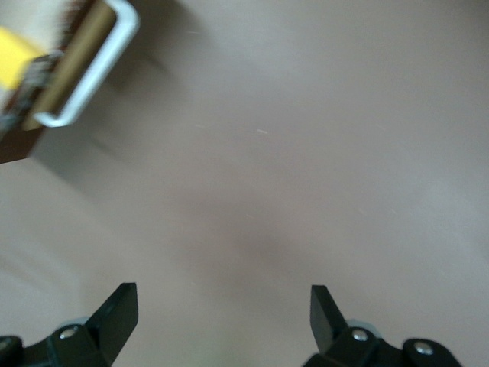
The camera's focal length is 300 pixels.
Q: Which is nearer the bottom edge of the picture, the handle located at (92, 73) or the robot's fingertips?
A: The robot's fingertips.
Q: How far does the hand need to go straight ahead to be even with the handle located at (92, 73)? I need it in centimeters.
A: 19.5
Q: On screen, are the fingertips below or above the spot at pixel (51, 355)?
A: Above.
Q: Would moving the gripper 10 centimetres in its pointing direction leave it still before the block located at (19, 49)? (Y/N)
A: Y.
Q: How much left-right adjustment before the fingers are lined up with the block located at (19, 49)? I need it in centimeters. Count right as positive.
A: -23.4
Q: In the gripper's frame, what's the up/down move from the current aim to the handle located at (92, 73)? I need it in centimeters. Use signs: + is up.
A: +16.7
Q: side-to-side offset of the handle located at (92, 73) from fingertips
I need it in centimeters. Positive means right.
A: -16.5
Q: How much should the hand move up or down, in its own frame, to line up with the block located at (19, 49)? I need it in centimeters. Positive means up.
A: +18.8
